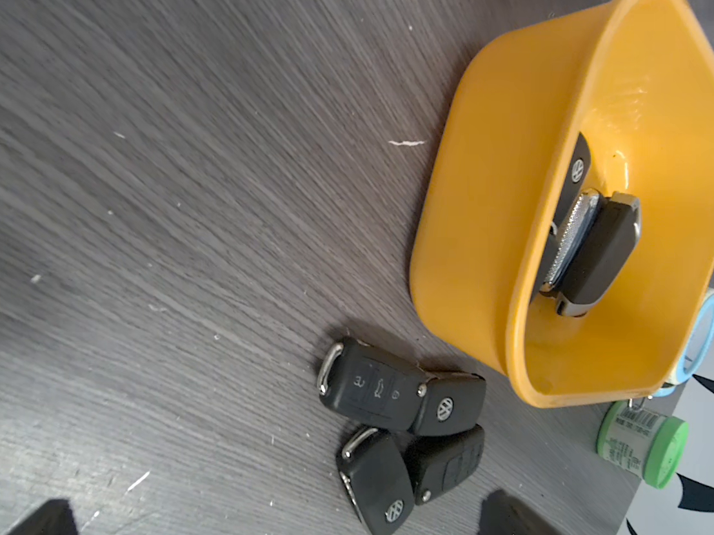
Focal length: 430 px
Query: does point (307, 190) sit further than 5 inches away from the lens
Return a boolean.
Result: true
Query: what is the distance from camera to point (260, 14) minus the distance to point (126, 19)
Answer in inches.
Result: roughly 1.2 inches
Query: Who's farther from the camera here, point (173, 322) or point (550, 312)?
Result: point (550, 312)
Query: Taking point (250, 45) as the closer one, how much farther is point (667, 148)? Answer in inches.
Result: roughly 6.9 inches
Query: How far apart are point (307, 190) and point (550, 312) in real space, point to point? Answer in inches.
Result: roughly 9.0 inches
